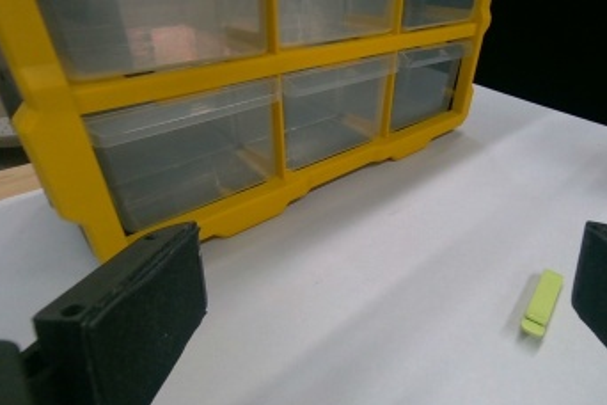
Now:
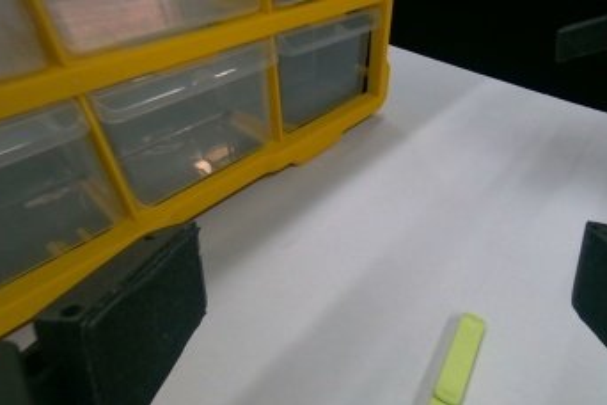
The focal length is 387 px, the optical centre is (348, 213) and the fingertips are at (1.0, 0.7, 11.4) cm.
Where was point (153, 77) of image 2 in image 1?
[319, 70]
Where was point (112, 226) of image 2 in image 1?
[265, 180]
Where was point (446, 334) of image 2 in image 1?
[530, 284]
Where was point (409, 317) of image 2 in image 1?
[497, 270]
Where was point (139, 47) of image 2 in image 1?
[315, 47]
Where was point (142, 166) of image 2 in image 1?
[290, 140]
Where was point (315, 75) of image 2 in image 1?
[406, 96]
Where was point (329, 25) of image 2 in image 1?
[435, 49]
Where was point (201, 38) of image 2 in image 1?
[352, 46]
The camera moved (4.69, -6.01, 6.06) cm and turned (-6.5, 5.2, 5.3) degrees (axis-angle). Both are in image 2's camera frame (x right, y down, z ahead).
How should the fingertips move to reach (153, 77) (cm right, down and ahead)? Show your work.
Same point in image 1: (319, 70)
Lens distortion: small
With the camera's turn undone = (319, 70) rotated by (6.5, -5.2, -5.3) degrees = (265, 21)
Disparity in x = 265 - 153 = 112 px
Pixels from centre = 265 - 348 = -83 px
Depth = (focal length * move right - pixels from centre * move ahead) / disparity = (387 * 4.69 - (-83) * 6.06) / 112 = (1815.03 - (-502.98)) / 112 = 2318.01 / 112 = 20.7 cm
Right of the camera = (x - centre x) * depth / focal length = (153 - 348) * 20.7 / 387 = -10.4 cm
Down from the camera = (y - centre y) * depth / focal length = (77 - 213) * 20.7 / 387 = -7.3 cm
From the fingertips = (right, down, depth) - fingertips = (-10.4, -7.3, 20.7) - (1.0, 0.7, 11.4) = (-11.4, -8.0, 9.3) cm
Would closing now pinch that exact spot? no
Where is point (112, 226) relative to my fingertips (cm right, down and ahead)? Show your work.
Same point in image 1: (265, 180)
Lens distortion: small
With the camera's turn undone = (265, 180) rotated by (6.5, -5.2, -5.3) degrees = (221, 144)
Disparity in x = 221 - 112 = 109 px
Pixels from centre = 221 - 348 = -127 px
Depth = (focal length * move right - pixels from centre * move ahead) / disparity = (387 * 4.69 - (-127) * 6.06) / 109 = (1815.03 - (-769.62)) / 109 = 2584.65 / 109 = 23.7 cm
Right of the camera = (x - centre x) * depth / focal length = (112 - 348) * 23.7 / 387 = -14.5 cm
Down from the camera = (y - centre y) * depth / focal length = (226 - 213) * 23.7 / 387 = 0.8 cm
From the fingertips = (right, down, depth) - fingertips = (-14.5, 0.8, 23.7) - (1.0, 0.7, 11.4) = (-15.5, 0.1, 12.3) cm
Would closing now pinch that exact spot? no
